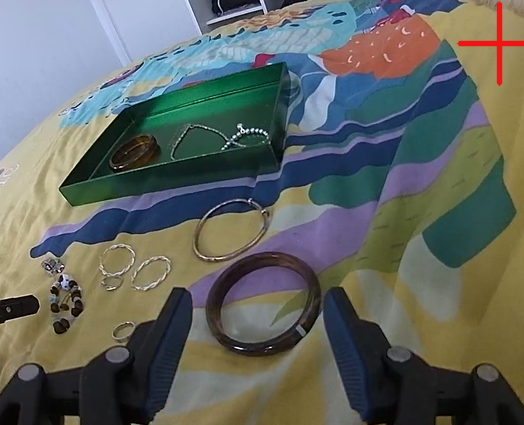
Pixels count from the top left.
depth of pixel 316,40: 54.9 cm.
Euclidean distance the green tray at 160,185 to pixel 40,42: 232.6 cm.
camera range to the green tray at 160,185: 33.5 cm.
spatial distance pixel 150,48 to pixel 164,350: 275.3 cm.
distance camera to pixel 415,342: 13.1 cm.
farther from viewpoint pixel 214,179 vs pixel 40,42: Pixel 40,42.
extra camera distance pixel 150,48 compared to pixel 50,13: 61.7 cm.
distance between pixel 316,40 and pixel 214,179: 41.3 cm.
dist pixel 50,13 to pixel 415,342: 276.8 cm.
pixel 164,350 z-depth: 8.2 cm.
